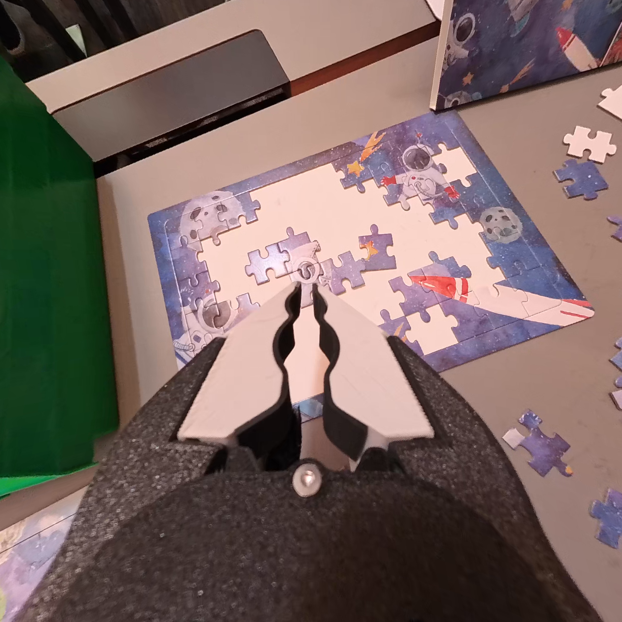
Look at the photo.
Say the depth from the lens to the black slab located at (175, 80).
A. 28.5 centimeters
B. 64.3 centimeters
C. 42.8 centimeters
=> A
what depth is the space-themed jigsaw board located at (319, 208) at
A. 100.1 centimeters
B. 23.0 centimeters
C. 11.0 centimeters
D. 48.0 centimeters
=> B
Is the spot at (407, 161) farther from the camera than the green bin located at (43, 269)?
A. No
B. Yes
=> B
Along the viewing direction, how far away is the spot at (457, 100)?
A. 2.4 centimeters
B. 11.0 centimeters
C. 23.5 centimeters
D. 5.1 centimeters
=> C
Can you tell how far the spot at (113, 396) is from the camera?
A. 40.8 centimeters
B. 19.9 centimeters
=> B
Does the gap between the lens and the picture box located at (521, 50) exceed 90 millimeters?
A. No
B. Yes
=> B
